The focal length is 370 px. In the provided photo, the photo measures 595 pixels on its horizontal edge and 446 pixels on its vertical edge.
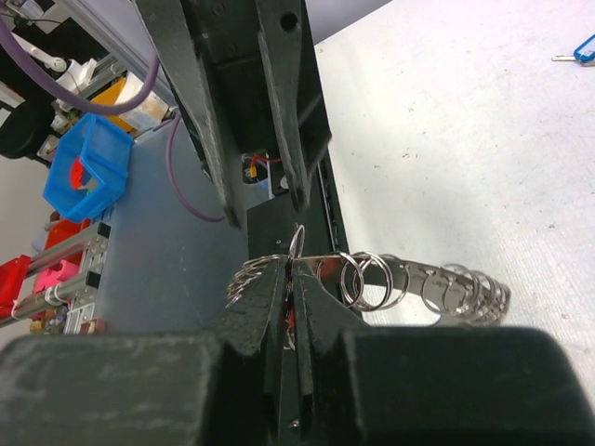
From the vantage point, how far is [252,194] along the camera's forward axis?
0.629m

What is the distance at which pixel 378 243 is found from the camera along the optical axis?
0.468 metres

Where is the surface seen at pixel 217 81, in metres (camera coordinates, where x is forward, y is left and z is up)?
(0.178, 0.038, 0.069)

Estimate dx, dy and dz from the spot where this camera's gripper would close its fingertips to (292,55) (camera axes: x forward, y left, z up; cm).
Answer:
(0.6, -0.2, 8.9)

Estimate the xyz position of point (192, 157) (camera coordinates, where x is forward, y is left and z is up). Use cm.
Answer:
(77.7, 21.8, 13.6)

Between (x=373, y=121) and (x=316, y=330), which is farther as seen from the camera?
(x=373, y=121)

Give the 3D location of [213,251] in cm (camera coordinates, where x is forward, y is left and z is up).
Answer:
(61.3, 13.8, -5.0)

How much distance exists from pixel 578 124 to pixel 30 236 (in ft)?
8.888

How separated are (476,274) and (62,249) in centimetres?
87.0

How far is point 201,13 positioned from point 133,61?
0.704m

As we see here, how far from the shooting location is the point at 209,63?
173 mm

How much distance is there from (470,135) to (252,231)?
1.119ft

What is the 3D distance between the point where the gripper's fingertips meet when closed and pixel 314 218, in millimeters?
388

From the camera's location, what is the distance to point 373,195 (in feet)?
1.661

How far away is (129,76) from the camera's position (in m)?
0.944

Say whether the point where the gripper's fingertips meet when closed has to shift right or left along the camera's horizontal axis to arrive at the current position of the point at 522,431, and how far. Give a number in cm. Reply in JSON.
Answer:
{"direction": "right", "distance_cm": 2.1}

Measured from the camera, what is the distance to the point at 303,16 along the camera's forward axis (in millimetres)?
169

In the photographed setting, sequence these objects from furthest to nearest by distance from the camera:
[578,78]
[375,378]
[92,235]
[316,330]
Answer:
1. [92,235]
2. [578,78]
3. [316,330]
4. [375,378]

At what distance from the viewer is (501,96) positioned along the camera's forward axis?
1.563 ft

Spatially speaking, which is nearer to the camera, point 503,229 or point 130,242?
point 503,229

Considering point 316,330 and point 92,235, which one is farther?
point 92,235

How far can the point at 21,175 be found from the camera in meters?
2.300

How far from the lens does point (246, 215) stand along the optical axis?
1.991ft

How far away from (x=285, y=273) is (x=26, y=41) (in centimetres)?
154.6

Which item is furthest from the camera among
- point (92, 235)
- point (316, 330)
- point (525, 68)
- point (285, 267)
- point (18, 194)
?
point (18, 194)

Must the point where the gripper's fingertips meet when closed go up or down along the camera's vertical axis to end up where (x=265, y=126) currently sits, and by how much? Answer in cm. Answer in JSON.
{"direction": "up", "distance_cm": 7.1}

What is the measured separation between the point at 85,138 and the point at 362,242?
2.197 ft
